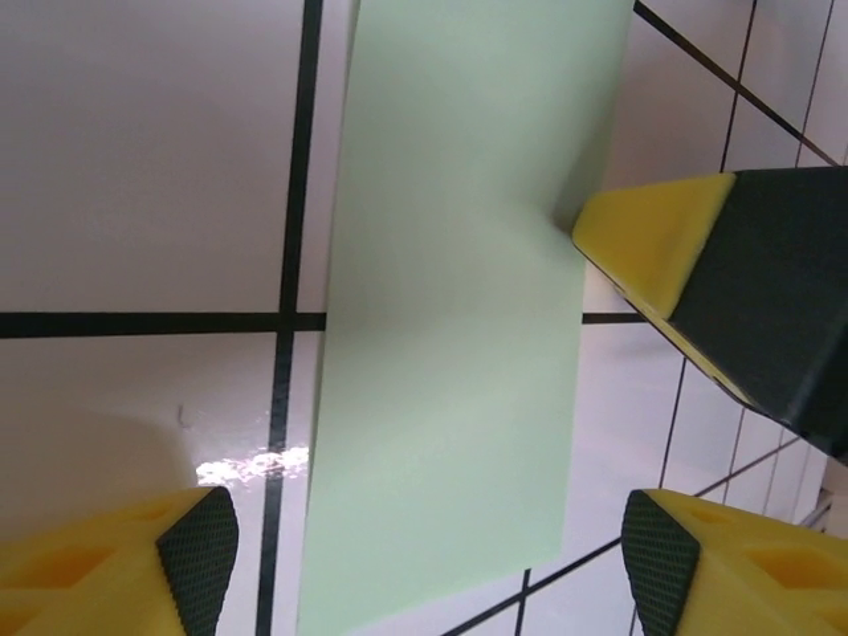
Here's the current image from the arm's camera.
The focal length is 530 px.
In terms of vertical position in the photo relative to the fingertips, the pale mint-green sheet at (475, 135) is further up.
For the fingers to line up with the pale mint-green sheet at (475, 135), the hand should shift 11 mm to the right.
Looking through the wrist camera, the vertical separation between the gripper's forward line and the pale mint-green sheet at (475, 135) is 56 mm up.
